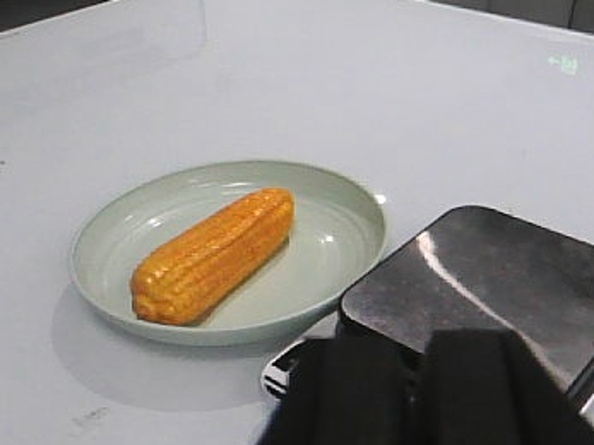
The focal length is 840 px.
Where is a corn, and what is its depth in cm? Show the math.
Location: (189, 272)
Edge pixels: (191, 228), (239, 283)
Size in the image = √((239 - 191)² + (283 - 228)²) = 73 px
True size ≈ 4.4 cm
Distance = focal length · true size / size in the image = 840 · 4.4 / 73 = 50.6 cm
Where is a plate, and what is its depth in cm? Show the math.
Location: (338, 231)
Edge pixels: (72, 253), (379, 253)
Size in the image = 379 - 72 = 307 px
True size ≈ 18.9 cm
Distance = focal length · true size / size in the image = 840 · 18.9 / 307 = 51.7 cm
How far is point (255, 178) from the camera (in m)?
0.618
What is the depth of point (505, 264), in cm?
48.5
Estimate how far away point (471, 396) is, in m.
0.106
